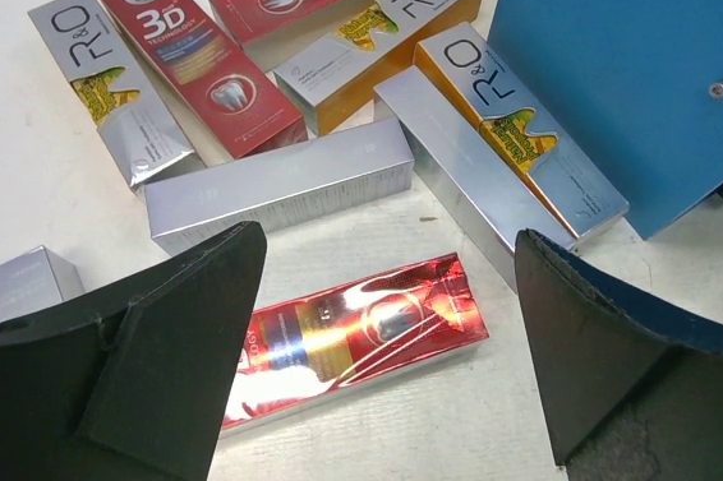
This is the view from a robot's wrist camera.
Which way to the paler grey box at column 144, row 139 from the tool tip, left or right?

I'm going with left.

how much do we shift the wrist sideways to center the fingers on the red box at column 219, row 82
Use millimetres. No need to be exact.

My estimate is 129 millimetres left.

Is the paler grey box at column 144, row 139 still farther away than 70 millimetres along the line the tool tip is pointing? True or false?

true

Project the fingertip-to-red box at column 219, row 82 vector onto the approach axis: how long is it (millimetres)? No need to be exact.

The red box at column 219, row 82 is 194 millimetres ahead.

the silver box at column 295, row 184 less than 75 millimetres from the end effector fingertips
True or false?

false

